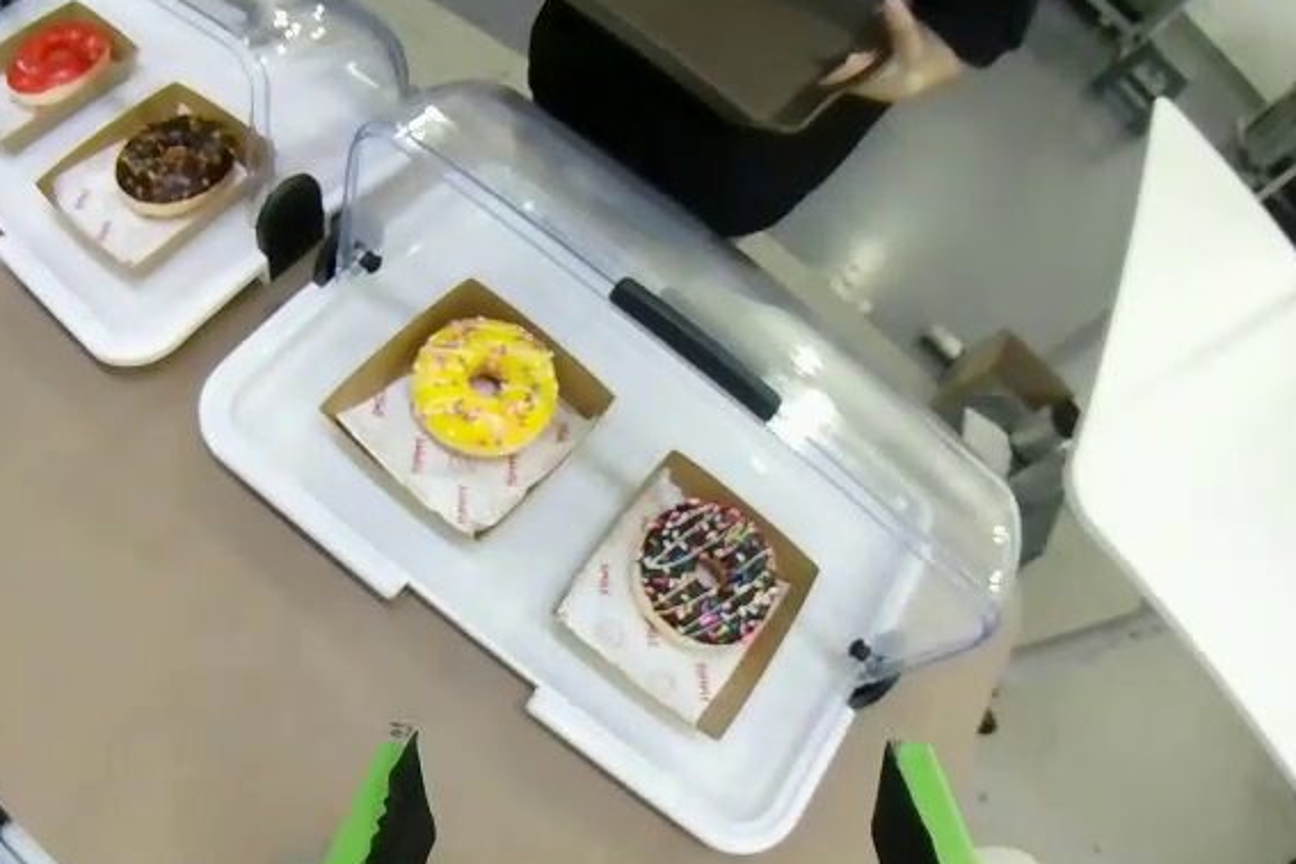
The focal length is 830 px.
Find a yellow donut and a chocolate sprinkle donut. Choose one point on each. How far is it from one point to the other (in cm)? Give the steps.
Yellow donut: at (474, 353), depth ≈ 51.7 cm
Chocolate sprinkle donut: at (174, 158), depth ≈ 50.3 cm
Difference in the image plane ≈ 27.7 cm
Depth difference = 51.7 - 50.3 = 1.4 cm
Total distance = √(difference in the image plane² + depth difference²) = √(27.7² + 1.4²) = 27.7 cm
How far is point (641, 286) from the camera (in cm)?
36.7
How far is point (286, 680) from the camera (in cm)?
45.7
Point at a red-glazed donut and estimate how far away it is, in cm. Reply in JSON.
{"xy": [56, 60], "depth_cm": 49.4}
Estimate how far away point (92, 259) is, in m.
0.49
